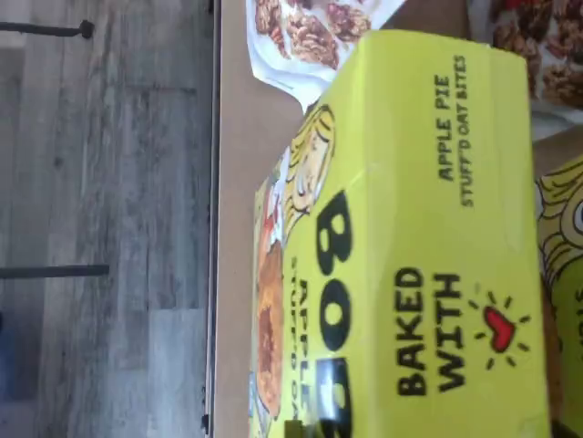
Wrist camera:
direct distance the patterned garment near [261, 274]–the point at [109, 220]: No patterned garment in this image
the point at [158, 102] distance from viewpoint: 1050 millimetres
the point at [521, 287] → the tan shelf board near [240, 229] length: 176 millimetres
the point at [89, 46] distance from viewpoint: 1057 millimetres
